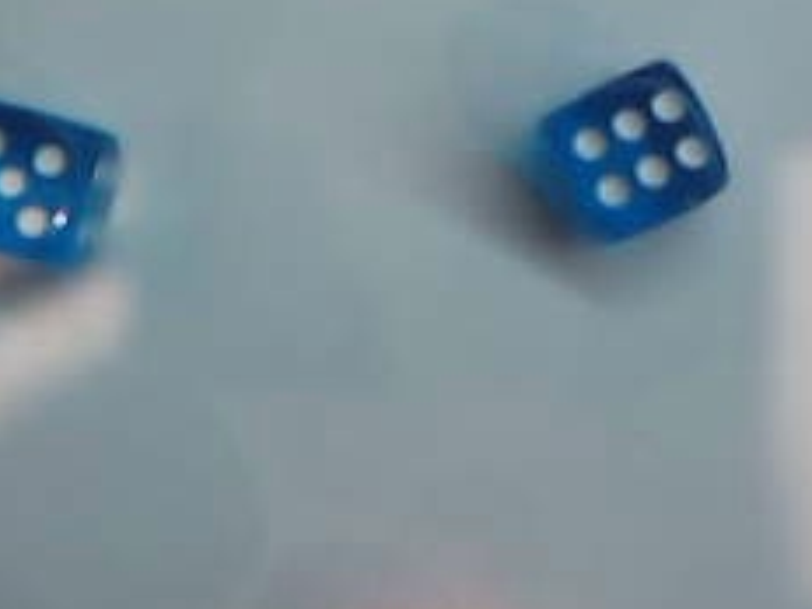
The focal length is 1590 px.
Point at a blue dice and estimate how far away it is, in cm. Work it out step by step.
Pixel: (26, 180)
Endpoints: (2, 254), (48, 117)
Apparent span = sqrt((48 - 2)^2 + (254 - 117)^2) = 145 px
Actual span: about 1.1 cm
Depth = focal length * actual span / apparent span = 1590 * 1.1 / 145 = 12.1 cm
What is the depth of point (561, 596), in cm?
13.2
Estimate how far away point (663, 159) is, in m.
0.12
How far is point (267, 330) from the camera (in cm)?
13.4
